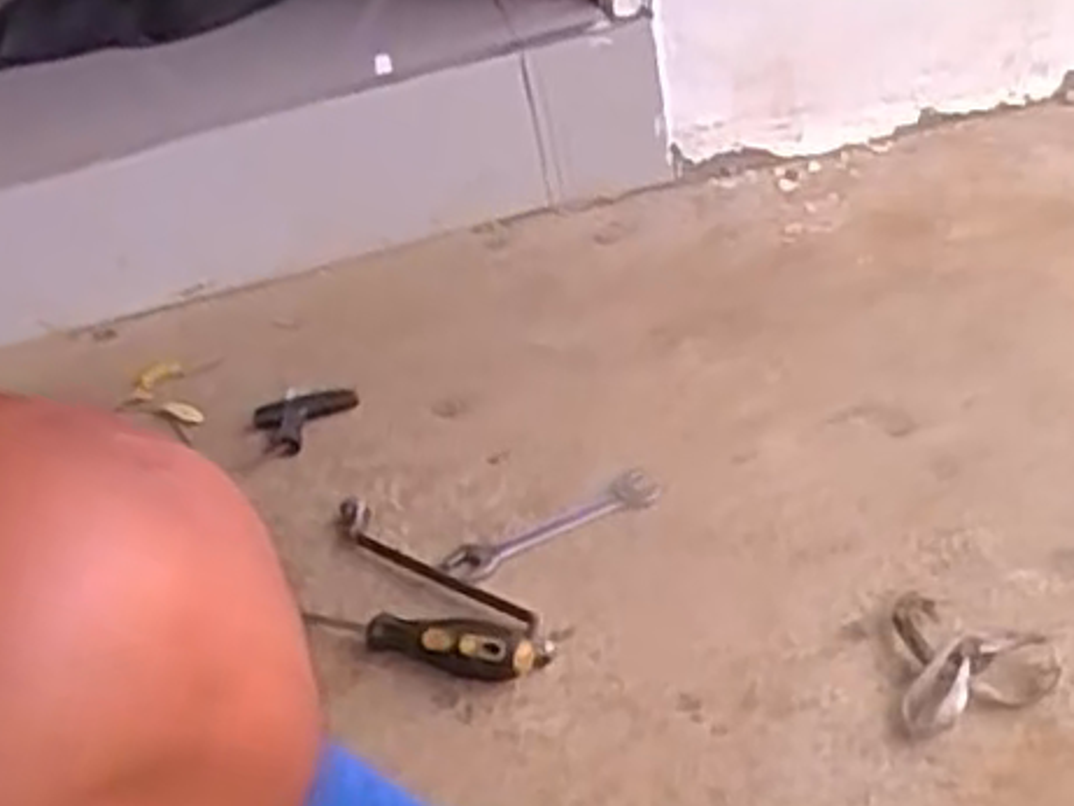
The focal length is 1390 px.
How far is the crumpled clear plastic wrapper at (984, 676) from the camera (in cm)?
79.2
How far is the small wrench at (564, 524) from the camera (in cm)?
92.6
